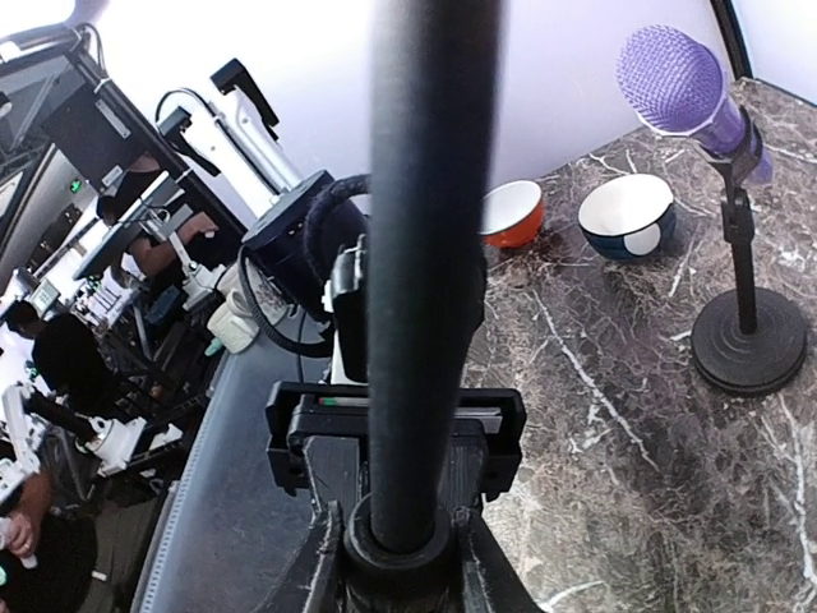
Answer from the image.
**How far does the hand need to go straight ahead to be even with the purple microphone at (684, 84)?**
92 millimetres.

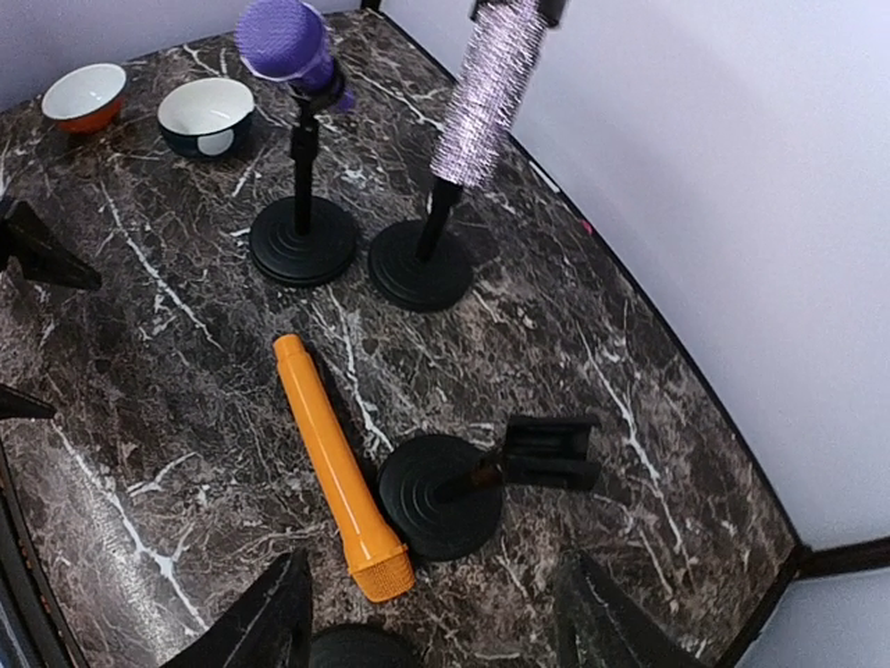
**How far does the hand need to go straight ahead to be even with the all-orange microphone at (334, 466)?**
217 millimetres.

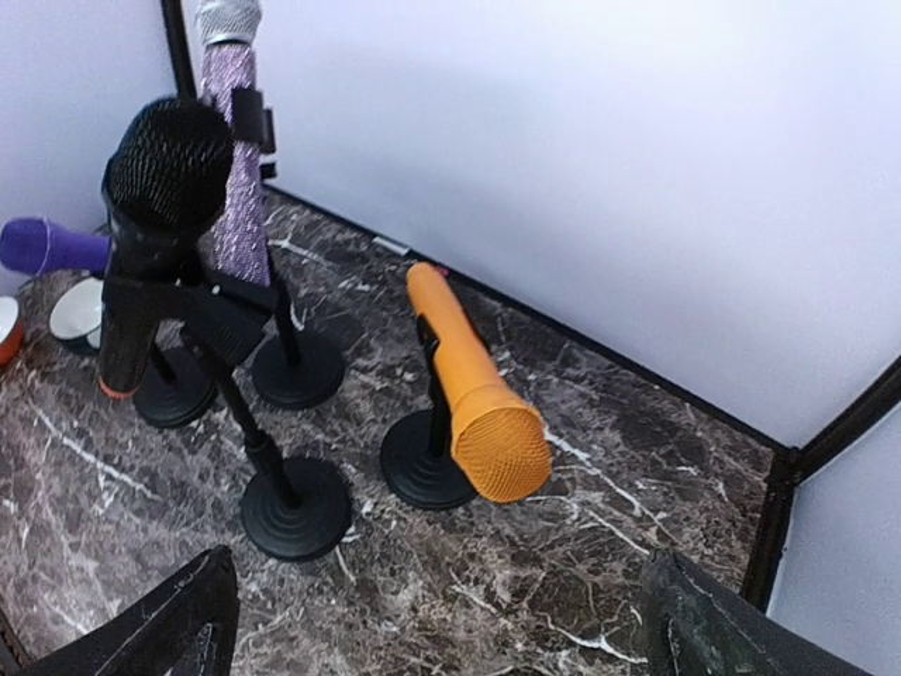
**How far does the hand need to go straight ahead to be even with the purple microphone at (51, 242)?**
205 millimetres.

